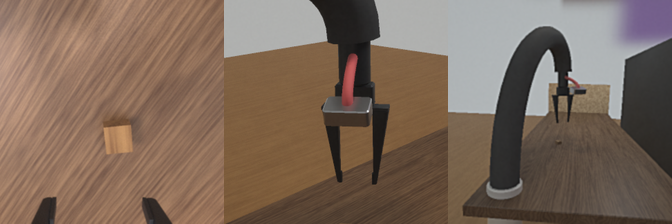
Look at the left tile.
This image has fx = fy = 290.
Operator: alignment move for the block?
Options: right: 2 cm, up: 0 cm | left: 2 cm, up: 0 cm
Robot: right: 2 cm, up: 0 cm
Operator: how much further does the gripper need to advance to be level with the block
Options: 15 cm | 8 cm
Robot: 8 cm
